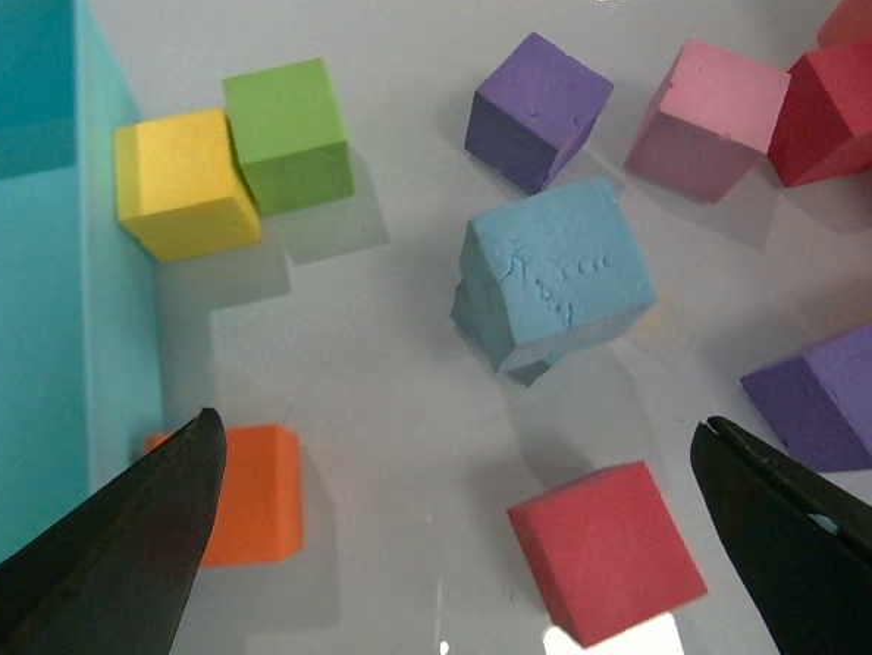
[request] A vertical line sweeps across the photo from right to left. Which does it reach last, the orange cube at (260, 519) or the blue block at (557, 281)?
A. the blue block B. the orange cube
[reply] B. the orange cube
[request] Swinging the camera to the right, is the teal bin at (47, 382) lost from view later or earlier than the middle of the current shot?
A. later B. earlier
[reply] B. earlier
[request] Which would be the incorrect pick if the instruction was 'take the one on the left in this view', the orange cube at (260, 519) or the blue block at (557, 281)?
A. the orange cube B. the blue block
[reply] B. the blue block
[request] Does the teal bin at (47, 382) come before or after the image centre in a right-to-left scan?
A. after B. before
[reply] A. after
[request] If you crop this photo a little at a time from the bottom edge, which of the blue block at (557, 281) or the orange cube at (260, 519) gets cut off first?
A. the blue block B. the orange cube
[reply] B. the orange cube
